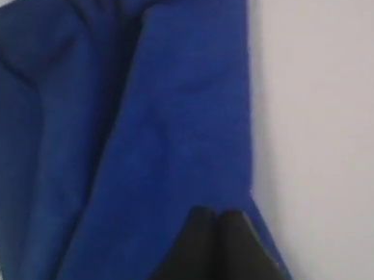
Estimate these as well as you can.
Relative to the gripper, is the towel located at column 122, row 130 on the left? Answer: Yes.
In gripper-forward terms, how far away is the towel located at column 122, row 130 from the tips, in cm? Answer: 16.1 centimetres.
